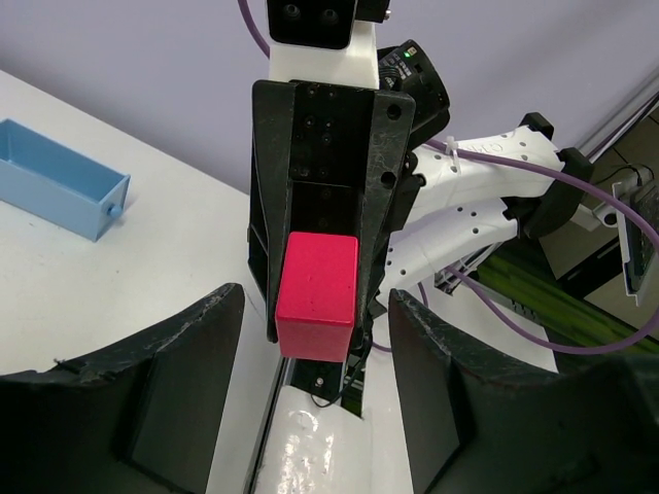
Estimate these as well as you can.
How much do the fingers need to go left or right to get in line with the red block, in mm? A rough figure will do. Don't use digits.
right: one millimetre
